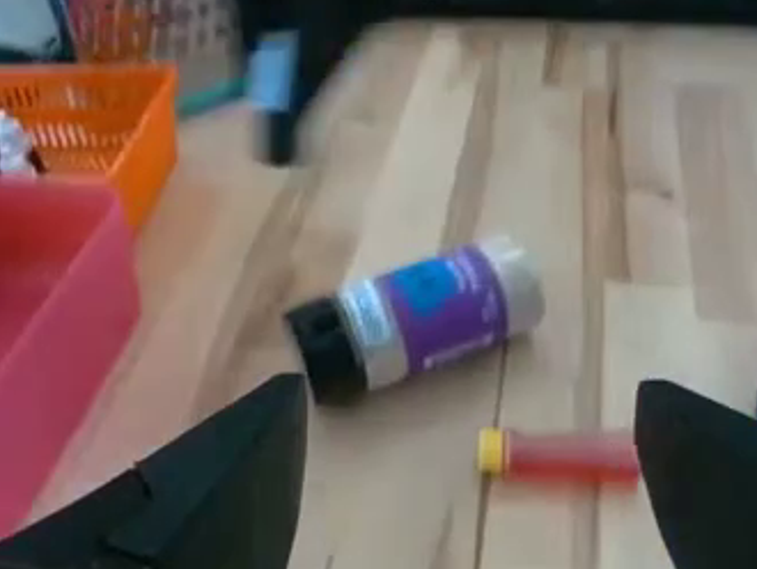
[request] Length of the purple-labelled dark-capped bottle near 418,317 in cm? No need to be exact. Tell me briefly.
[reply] That's around 11 centimetres.
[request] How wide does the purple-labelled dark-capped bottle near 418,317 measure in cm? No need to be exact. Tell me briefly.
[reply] About 5 centimetres.
